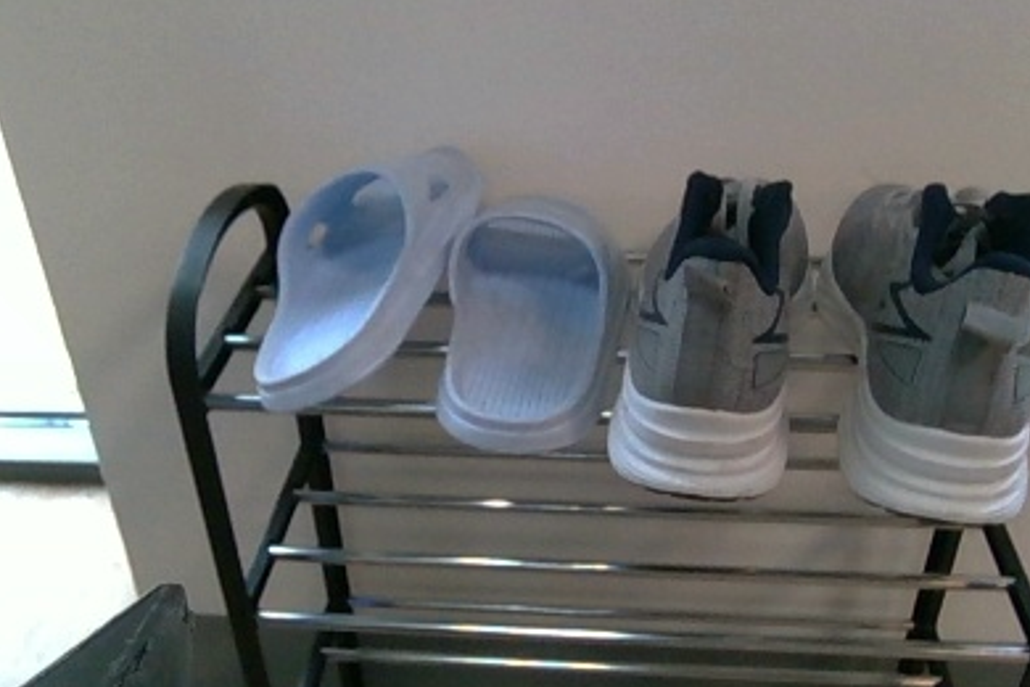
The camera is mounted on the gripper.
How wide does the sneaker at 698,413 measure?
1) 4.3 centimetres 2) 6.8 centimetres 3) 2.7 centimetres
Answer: 2)
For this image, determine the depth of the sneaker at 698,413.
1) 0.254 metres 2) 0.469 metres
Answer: 2)
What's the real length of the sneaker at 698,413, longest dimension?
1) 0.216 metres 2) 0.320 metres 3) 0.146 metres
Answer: 3)
